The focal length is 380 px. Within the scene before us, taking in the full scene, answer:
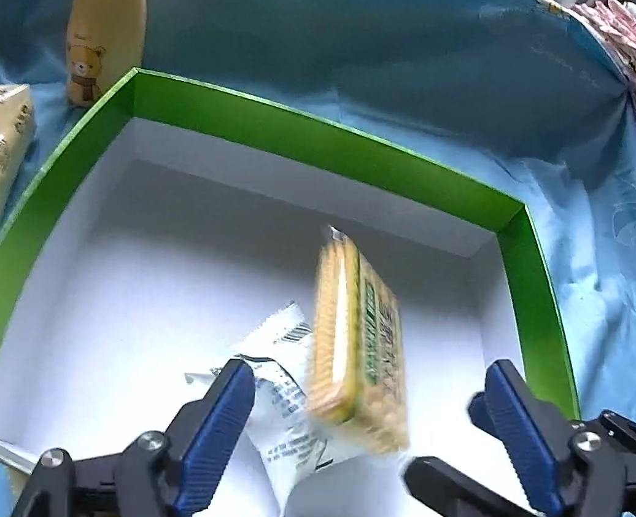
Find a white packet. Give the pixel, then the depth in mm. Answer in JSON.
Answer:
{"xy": [280, 401], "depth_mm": 143}

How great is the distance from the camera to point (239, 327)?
0.197 m

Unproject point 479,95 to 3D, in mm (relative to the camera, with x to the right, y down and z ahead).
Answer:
(187, -198, 391)

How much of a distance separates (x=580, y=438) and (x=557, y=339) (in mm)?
130

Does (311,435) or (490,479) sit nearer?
(311,435)

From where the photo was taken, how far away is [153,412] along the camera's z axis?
0.156m

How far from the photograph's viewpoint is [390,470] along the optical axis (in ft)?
0.565

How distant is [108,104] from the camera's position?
166 mm

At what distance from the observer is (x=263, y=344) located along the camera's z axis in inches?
6.47

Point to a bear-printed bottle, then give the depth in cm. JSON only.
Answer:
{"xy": [105, 32], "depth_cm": 20.9}

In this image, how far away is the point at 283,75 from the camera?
0.336m

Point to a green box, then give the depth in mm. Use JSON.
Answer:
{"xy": [311, 131], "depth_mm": 208}

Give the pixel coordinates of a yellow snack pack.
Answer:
[357, 345]

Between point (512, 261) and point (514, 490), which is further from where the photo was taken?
point (512, 261)

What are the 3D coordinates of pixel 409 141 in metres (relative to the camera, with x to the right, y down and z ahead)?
(0.086, -0.114, 0.345)

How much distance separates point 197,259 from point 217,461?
14.3 centimetres

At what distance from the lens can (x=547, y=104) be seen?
415 millimetres

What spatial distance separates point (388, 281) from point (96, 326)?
7.10 inches

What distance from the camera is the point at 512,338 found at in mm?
208

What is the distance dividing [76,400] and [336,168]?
0.643 ft

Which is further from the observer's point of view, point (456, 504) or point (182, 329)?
point (182, 329)
